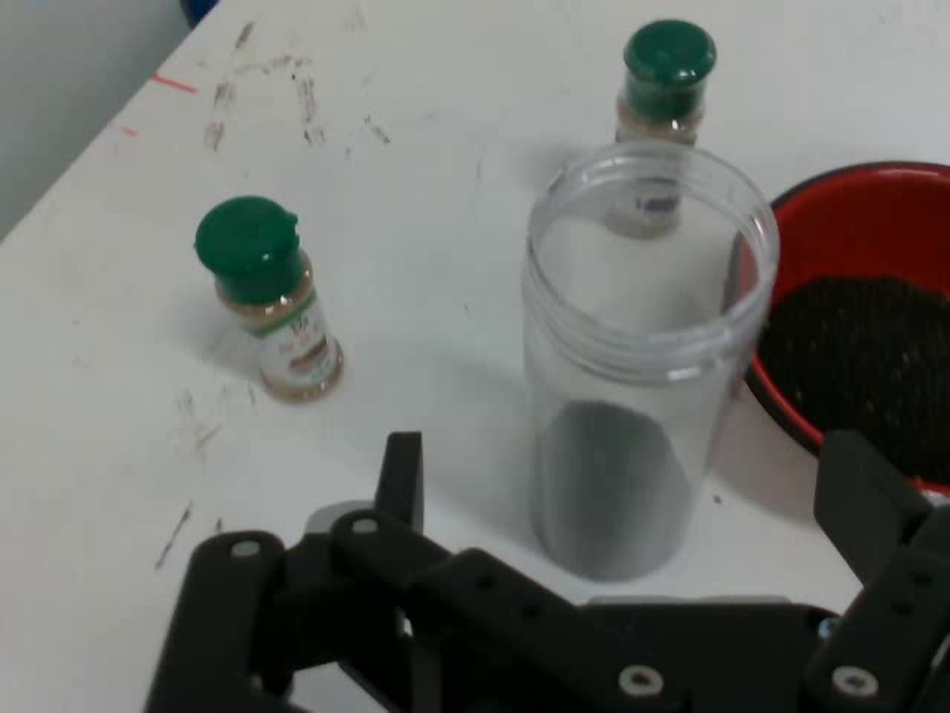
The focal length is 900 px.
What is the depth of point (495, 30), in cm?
52.7
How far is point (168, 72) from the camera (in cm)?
52.7
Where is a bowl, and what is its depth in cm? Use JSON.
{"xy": [869, 219], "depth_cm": 38.7}
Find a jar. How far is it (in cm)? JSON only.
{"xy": [245, 241], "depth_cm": 32.8}
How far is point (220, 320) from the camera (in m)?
0.43
